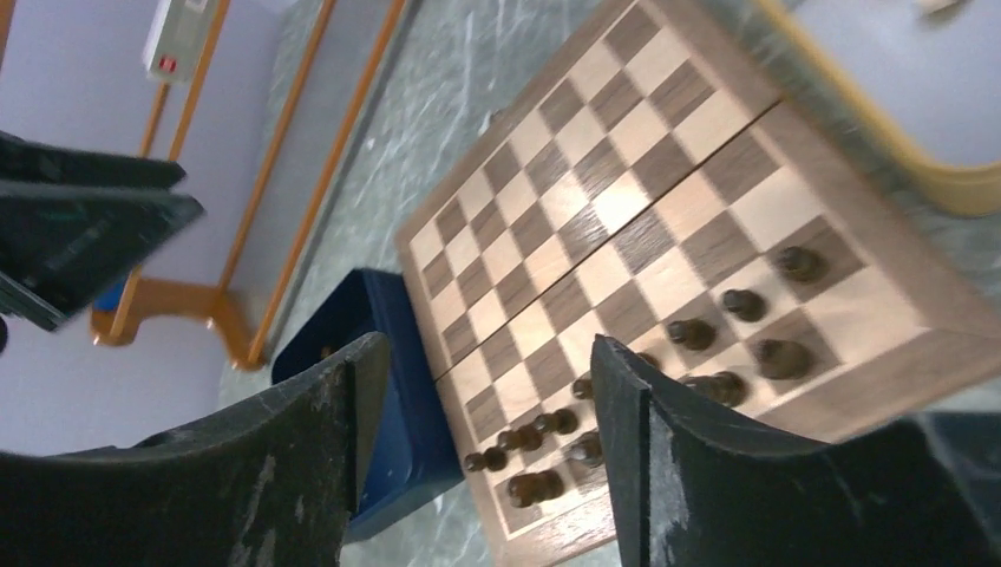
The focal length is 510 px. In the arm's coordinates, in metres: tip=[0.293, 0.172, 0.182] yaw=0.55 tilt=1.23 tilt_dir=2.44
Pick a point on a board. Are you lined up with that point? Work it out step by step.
Board: pixel (620, 207)
Going straight down, the gripper lands at: (697, 371)
Error right in the image ≈ -0.036 m
Error up in the image ≈ 0.096 m
Image right, in the arm's axes = (cos(yaw), sin(yaw)) = (cos(0.55), sin(0.55)) = (0.853, 0.523)
Image up, in the arm's axes = (-sin(yaw), cos(yaw)) = (-0.523, 0.853)
Move = error right × image right + error up × image up = -0.036 × (0.853, 0.523) + 0.096 × (-0.523, 0.853) = (-0.081, 0.063) m
New position = tip + move = (0.293, 0.172) + (-0.081, 0.063) = (0.212, 0.235) m
Distance to move = √((-0.081)² + 0.063²) = 0.103 m
Lined up (within 0.02 m)? 0.103 ≥ 0.02, so no
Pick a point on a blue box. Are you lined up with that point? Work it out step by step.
Blue box: pixel (414, 471)
Going straight down, the gripper lands at: (697, 371)
Error right in the image ≈ -0.187 m
Error up in the image ≈ -0.060 m
Image right, in the arm's axes = (cos(yaw), sin(yaw)) = (cos(0.55), sin(0.55)) = (0.853, 0.523)
Image up, in the arm's axes = (-sin(yaw), cos(yaw)) = (-0.523, 0.853)
Move = error right × image right + error up × image up = -0.187 × (0.853, 0.523) + (-0.060) × (-0.523, 0.853) = (-0.128, -0.149) m
New position = tip + move = (0.293, 0.172) + (-0.128, -0.149) = (0.165, 0.023) m
Distance to move = √((-0.128)² + (-0.149)²) = 0.196 m
Lined up (within 0.02 m)? 0.196 ≥ 0.02, so no
